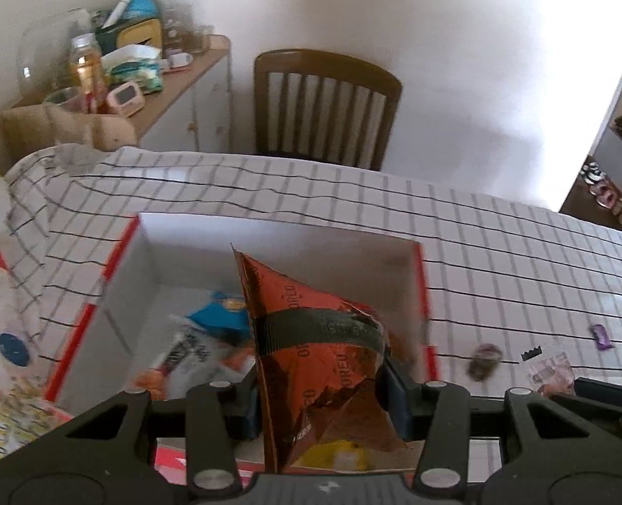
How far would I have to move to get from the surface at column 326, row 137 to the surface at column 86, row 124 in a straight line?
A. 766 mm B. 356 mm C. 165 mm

A

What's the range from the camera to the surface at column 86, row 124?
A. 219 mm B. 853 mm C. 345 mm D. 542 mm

D

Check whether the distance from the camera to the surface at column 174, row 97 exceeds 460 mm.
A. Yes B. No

A

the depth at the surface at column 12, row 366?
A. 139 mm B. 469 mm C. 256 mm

C

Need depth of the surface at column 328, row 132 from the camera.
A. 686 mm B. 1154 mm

B

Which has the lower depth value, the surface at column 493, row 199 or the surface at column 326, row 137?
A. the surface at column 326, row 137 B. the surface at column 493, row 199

B

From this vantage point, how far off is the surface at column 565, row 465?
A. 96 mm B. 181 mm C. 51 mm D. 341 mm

C

